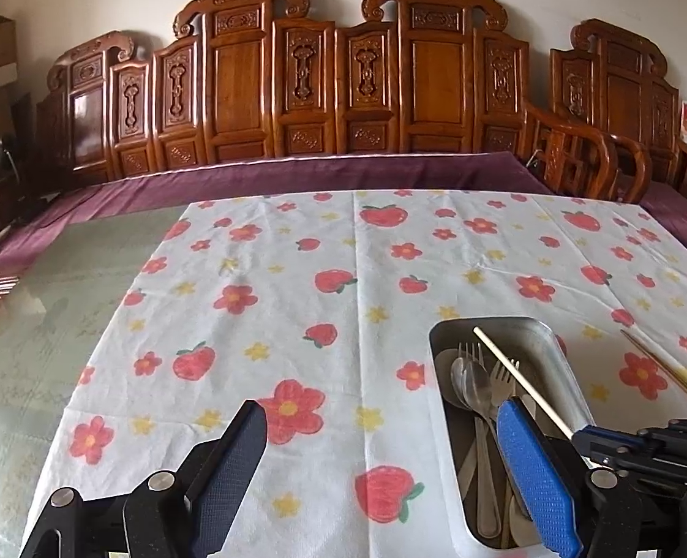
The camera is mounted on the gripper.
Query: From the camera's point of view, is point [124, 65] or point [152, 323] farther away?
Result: Point [124, 65].
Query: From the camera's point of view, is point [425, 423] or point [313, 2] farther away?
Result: Point [313, 2].
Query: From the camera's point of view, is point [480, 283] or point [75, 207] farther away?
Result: Point [75, 207].
